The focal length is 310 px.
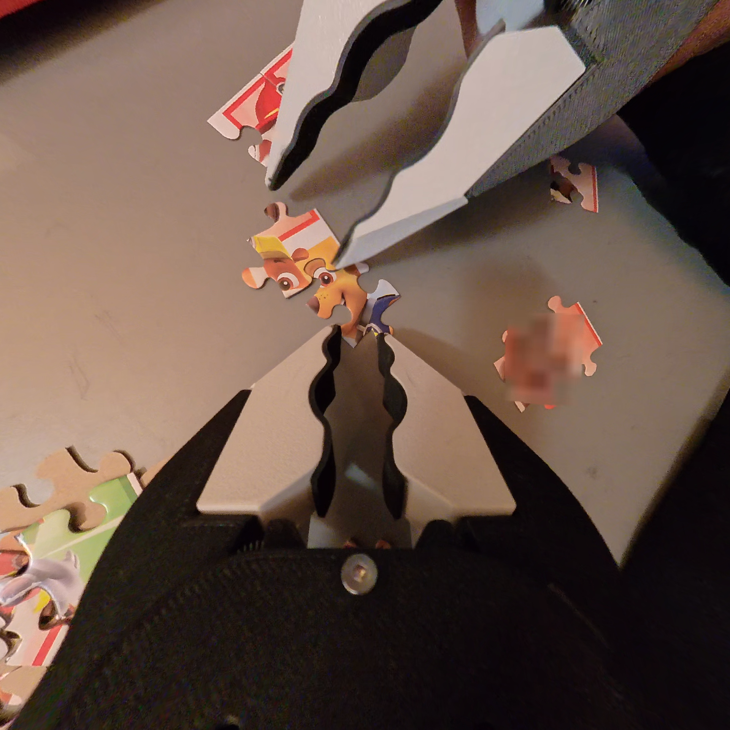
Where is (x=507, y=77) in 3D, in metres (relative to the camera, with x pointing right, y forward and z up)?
(0.041, 0.088, 0.082)

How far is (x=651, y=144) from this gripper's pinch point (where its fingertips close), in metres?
0.219

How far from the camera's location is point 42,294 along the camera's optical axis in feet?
0.403

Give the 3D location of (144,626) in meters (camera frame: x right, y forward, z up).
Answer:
(-0.032, 0.044, -0.038)

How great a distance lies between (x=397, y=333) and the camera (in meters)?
0.162

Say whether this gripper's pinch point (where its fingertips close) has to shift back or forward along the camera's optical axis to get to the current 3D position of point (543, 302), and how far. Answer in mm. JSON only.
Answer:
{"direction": "forward", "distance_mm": 36}

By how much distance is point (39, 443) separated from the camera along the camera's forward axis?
0.118 metres

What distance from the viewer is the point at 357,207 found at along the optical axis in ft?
0.536

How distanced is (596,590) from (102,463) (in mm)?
159

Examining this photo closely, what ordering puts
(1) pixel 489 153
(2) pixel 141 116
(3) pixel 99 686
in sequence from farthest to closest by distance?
(2) pixel 141 116 → (1) pixel 489 153 → (3) pixel 99 686

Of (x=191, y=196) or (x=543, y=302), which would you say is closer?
(x=191, y=196)

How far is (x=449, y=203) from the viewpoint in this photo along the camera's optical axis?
110mm

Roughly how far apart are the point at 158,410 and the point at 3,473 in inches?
2.14

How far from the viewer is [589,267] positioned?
7.91 inches

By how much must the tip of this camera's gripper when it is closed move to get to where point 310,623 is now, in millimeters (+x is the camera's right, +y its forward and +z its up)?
(-8, -108, -52)

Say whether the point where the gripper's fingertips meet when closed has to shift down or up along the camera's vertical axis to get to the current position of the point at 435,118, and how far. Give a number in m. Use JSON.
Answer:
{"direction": "up", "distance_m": 0.132}

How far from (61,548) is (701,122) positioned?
0.356m

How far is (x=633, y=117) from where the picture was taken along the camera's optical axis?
184mm

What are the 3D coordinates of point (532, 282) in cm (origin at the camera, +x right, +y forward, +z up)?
(10.3, 18.8, 5.1)

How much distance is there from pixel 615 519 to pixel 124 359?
27.5 cm

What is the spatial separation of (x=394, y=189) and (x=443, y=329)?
80 millimetres

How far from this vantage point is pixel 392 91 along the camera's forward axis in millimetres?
176

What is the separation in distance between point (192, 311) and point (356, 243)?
79 mm

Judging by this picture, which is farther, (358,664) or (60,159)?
(60,159)

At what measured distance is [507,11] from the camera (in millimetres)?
92

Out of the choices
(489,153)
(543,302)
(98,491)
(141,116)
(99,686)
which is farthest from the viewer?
(543,302)

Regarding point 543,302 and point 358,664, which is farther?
point 543,302
